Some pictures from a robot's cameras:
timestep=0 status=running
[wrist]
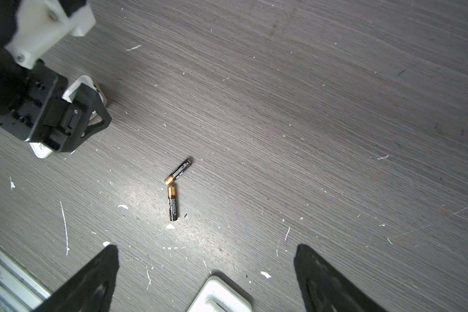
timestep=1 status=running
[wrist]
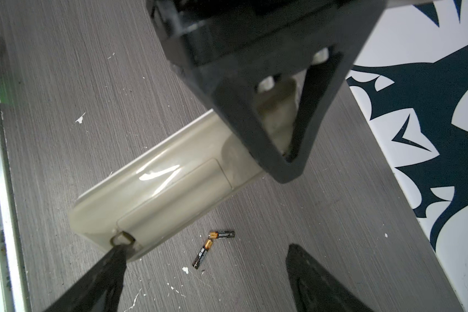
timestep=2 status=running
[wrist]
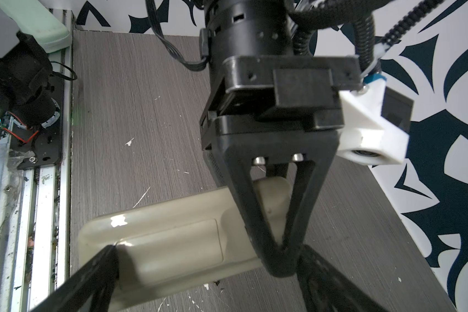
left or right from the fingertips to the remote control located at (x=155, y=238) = left
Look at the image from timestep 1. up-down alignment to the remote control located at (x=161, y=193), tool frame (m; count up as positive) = 0.028
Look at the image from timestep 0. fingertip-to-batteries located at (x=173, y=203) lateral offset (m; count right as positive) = -0.044
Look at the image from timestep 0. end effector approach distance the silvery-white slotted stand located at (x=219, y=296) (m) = 0.068
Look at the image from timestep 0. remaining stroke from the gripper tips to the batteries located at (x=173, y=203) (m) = 0.129
